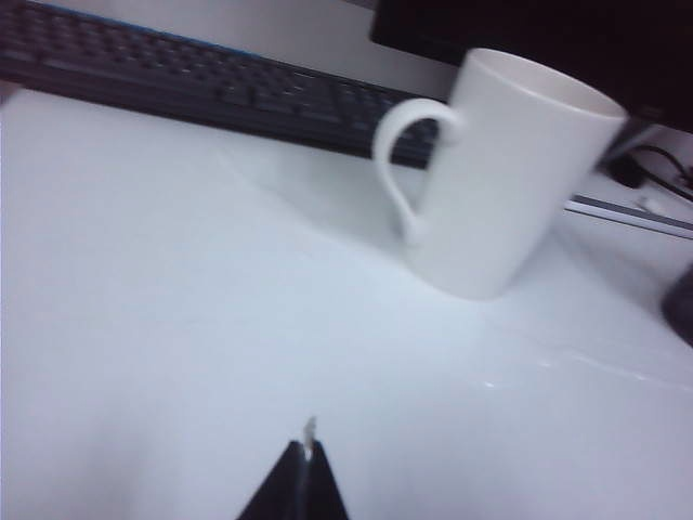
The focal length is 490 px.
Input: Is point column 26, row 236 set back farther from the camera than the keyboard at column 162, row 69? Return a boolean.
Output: false
